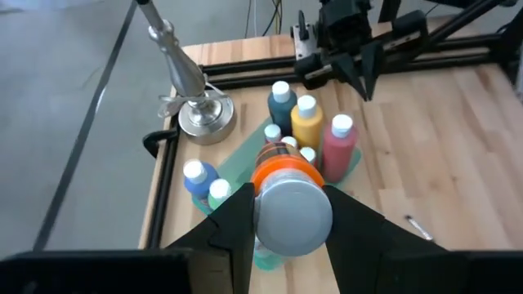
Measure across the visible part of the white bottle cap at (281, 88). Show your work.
Physical size ~ 3.4 cm
Edges: (281, 81), (281, 102)
Size in the image = 102 - 81 = 21 px
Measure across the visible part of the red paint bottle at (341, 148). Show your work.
Physical size ~ 4.5 cm
Edges: (323, 147), (353, 149)
Size in the image = sqrt((353 - 323)**2 + (149 - 147)**2) = 30 px
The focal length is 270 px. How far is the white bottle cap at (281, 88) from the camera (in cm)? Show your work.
Depth = focal length * physical size / size in the image = 270 * 3.4 / 21 = 43.7 cm
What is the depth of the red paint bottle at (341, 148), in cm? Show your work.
Depth = focal length * physical size / size in the image = 270 * 4.5 / 30 = 40.5 cm
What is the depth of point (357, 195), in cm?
48.3
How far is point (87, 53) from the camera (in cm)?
216.8
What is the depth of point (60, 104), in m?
1.923
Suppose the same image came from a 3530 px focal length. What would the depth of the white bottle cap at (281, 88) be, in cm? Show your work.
Depth = focal length * physical size / size in the image = 3530 * 3.4 / 21 = 571.5 cm
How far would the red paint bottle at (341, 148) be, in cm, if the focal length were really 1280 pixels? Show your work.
Depth = focal length * physical size / size in the image = 1280 * 4.5 / 30 = 192.0 cm
